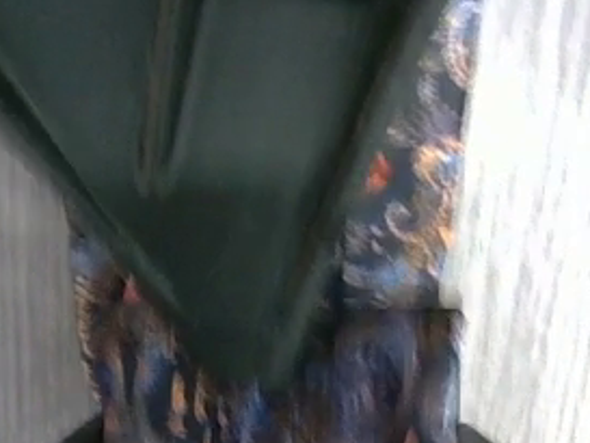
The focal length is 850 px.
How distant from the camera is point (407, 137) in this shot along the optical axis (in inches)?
4.42

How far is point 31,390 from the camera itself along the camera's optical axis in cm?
14.6

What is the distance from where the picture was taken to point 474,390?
152mm

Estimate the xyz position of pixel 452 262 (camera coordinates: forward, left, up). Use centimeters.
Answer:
(14.7, -2.7, -0.7)

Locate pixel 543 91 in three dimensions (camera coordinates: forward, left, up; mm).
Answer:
(143, -41, 21)

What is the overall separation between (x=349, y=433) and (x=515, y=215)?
5.6 cm

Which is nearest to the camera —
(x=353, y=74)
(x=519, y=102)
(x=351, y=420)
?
(x=353, y=74)

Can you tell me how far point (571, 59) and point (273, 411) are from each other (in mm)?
77

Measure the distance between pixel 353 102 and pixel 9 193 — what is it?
0.08 m

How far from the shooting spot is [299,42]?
0.08m

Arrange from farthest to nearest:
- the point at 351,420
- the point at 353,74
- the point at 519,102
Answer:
the point at 519,102, the point at 351,420, the point at 353,74

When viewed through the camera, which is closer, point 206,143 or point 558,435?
point 206,143

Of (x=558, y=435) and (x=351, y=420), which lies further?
(x=558, y=435)

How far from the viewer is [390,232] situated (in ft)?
0.38

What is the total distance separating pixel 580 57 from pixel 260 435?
0.08 m

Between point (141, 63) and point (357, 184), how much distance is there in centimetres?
2.5

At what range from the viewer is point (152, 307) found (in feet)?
0.35

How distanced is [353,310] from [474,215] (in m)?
0.04

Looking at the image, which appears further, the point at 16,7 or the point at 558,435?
the point at 558,435

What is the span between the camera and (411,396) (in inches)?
4.36

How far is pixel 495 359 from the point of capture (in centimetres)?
15.1

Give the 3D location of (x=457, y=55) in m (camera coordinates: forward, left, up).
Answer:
(0.112, -0.021, 0.021)

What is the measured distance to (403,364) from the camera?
111 mm
